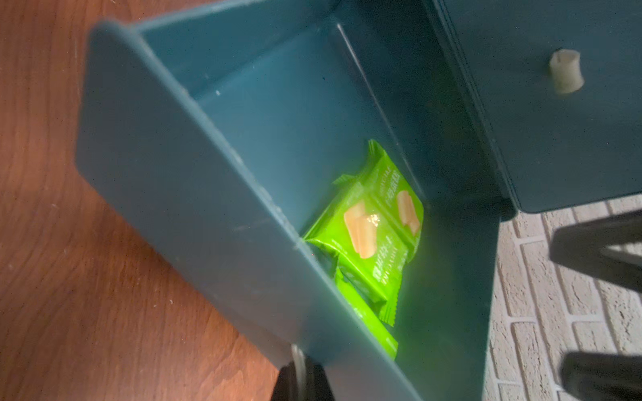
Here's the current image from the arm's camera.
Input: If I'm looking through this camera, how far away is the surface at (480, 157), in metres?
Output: 0.234 metres.
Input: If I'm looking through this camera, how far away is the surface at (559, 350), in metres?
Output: 0.513 metres.
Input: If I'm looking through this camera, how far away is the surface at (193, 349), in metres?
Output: 0.153 metres.
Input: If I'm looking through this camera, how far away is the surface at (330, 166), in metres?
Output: 0.176 metres.
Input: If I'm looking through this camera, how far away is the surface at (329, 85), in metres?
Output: 0.186 metres.
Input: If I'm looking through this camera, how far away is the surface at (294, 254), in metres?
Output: 0.062 metres.
